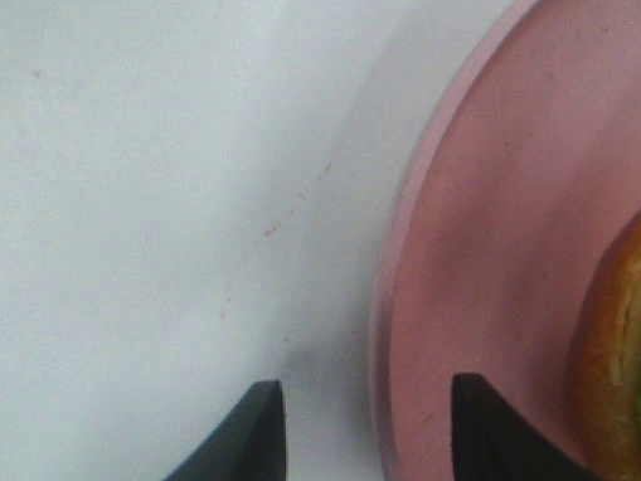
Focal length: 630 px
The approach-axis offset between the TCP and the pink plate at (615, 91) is 5.7 centimetres.
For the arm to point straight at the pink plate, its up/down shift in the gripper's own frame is 5.5 centimetres up.
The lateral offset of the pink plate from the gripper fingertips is 6.3 centimetres to the right.
